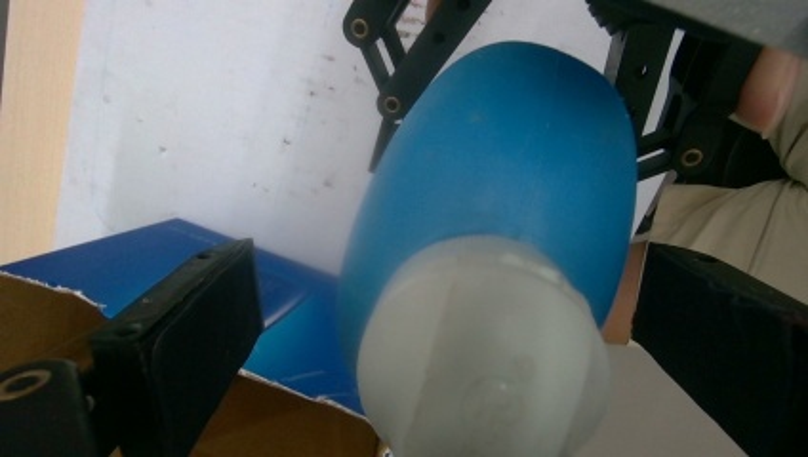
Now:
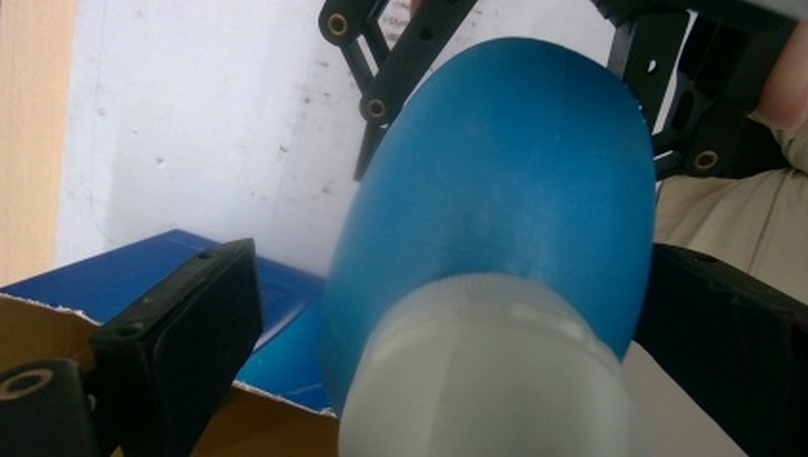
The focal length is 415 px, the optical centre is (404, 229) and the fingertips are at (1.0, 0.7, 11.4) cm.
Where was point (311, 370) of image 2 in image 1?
[311, 357]
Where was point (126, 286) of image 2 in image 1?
[125, 269]
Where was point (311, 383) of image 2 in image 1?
[310, 370]
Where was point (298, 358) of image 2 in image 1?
[299, 344]
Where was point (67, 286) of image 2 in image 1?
[66, 267]
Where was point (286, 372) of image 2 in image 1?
[289, 356]
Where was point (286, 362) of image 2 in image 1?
[288, 347]
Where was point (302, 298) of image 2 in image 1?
[301, 288]
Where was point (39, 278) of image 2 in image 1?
[37, 259]
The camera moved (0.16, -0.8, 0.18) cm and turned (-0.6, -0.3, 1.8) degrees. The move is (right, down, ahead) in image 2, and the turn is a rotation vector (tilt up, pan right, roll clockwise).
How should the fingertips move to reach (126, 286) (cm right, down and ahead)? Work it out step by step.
Match in image 1: (125, 269)
Lens distortion: small
Corrected for the turn = (125, 269) rotated by (0.6, 0.3, -1.8) degrees = (130, 273)
Disparity in y = 273 - 286 = -13 px
Pixels from centre = 273 - 229 = 44 px
Depth = (focal length * move down - pixels from centre * move ahead) / disparity = (415 * (-0.8) - 44 * 0.18) / (-13) = (-332 - 7.92) / (-13) = -339.92 / (-13) = 26.1 cm
Right of the camera ~ -17.6 cm
Down from the camera ~ 3.7 cm
Offset = (right, down, depth) - fingertips = (-17.6, 3.7, 26.1) - (1.0, 0.7, 11.4) = (-18.6, 3.0, 14.7) cm
Between the fingers? no
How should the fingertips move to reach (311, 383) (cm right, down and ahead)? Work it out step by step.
Match in image 1: (310, 370)
Lens distortion: small
Corrected for the turn = (310, 370) rotated by (0.6, 0.3, -1.8) degrees = (317, 368)
Disparity in y = 368 - 383 = -15 px
Pixels from centre = 368 - 229 = 139 px
Depth = (focal length * move down - pixels from centre * move ahead) / disparity = (415 * (-0.8) - 139 * 0.18) / (-15) = (-332 - 25.02) / (-15) = -357.02 / (-15) = 23.8 cm
Right of the camera = (x - centre x) * depth / focal length = (311 - 404) * 23.8 / 415 = -5.3 cm
Down from the camera = (y - centre y) * depth / focal length = (383 - 229) * 23.8 / 415 = 8.8 cm
Offset = (right, down, depth) - fingertips = (-5.3, 8.8, 23.8) - (1.0, 0.7, 11.4) = (-6.3, 8.1, 12.4) cm
Between the fingers? no
